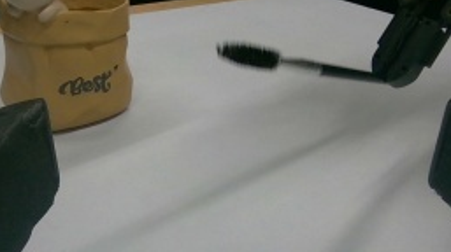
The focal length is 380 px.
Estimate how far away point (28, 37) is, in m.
0.209
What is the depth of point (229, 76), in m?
0.346
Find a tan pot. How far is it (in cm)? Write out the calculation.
Position in the image: (67, 69)
Endpoints: (6, 59), (125, 55)
Size in the image = √((125 − 6)² + (59 − 55)²) = 119 px
Real size ≈ 7.0 cm
Depth = focal length × real size ÷ size in the image = 380 × 7.0 ÷ 119 = 22.4 cm
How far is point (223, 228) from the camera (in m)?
0.188
